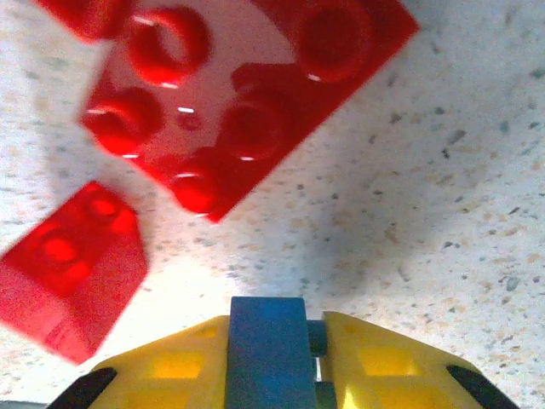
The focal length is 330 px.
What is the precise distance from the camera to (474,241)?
8.0 centimetres

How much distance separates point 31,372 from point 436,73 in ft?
0.811

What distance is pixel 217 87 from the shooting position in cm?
4.7

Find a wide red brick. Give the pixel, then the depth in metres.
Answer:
(248,103), 0.046 metres

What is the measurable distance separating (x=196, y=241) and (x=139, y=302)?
1.81 inches

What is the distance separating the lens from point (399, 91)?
63mm

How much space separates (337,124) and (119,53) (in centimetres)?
4.2

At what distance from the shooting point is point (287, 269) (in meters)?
0.098

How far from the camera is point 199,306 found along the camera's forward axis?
0.388ft

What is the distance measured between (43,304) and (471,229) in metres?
0.100

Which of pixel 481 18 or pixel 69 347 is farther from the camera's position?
pixel 69 347

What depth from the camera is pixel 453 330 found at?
0.100 metres

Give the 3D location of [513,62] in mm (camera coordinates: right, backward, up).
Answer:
(41, -57, 25)

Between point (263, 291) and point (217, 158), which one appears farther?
point (263, 291)

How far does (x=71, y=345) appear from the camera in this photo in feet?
0.274

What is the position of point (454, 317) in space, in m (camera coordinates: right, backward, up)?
(0.053, -0.096, -0.032)

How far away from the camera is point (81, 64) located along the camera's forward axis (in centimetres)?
7.2

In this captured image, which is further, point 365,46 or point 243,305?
point 243,305
